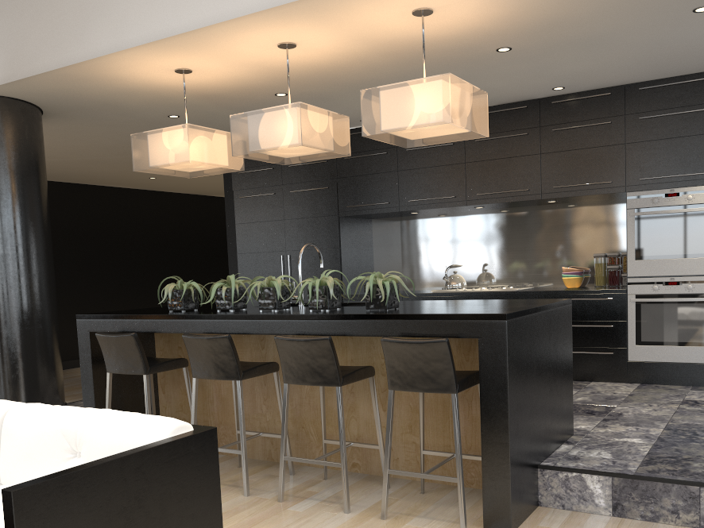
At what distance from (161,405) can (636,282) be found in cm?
401

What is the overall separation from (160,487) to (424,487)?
83.1 inches

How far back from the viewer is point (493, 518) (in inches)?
130

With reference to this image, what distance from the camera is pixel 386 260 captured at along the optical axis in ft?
26.0

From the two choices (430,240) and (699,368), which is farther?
(430,240)

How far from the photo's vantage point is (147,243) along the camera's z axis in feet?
38.5

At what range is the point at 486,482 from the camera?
3326 millimetres

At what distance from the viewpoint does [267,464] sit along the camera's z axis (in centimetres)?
468

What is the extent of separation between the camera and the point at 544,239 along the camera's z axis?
22.9ft

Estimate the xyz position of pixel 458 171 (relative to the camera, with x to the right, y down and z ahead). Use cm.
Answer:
(100, -87, 672)

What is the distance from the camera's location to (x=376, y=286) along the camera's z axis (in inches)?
154

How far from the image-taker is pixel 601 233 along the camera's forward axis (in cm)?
669

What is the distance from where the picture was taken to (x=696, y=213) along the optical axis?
5.64 metres

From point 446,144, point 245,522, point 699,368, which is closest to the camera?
point 245,522

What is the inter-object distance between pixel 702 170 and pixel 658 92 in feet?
2.40

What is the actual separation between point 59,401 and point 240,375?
2614 mm

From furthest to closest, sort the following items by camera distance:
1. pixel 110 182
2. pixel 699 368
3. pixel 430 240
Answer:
pixel 110 182
pixel 430 240
pixel 699 368

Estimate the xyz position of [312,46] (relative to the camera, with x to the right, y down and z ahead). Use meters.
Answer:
(-0.25, -1.39, 4.65)

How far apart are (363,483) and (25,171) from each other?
3.69m

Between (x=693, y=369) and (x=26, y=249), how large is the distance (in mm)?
5468

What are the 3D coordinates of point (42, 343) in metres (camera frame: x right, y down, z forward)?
(-2.52, 0.65, 5.72)

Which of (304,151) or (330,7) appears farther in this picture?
(304,151)

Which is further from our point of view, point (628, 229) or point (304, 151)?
point (628, 229)
